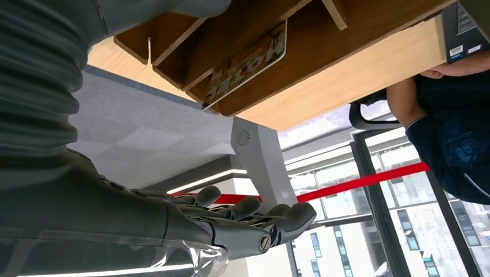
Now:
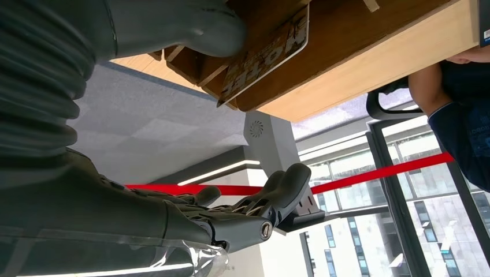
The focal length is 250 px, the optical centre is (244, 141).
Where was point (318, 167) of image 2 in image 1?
[304, 176]
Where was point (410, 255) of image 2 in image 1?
[394, 264]
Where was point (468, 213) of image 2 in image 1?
[447, 222]
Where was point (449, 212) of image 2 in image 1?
[430, 221]
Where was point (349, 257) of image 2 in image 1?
[335, 267]
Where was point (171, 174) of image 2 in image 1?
[157, 183]
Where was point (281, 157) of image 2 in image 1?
[267, 167]
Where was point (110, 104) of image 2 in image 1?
[95, 111]
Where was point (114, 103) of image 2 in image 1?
[99, 110]
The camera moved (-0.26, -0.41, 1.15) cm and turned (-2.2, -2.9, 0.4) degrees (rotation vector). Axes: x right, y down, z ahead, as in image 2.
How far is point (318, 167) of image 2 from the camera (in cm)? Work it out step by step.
Match in image 1: (304, 176)
Lens distortion: small
Without the rotation = (304, 176) rotated by (2.2, 2.9, -0.4) degrees = (317, 166)
Shift in x = 317 - 318 = -1 px, too small to triangulate
Depth ≈ 492.2 cm
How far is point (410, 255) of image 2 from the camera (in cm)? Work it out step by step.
Match in image 1: (394, 264)
Lens distortion: small
Without the rotation = (394, 264) rotated by (2.2, 2.9, -0.4) degrees = (410, 255)
Shift in x = 410 - 410 = 0 px, too small to triangulate
Depth ≈ 333.9 cm
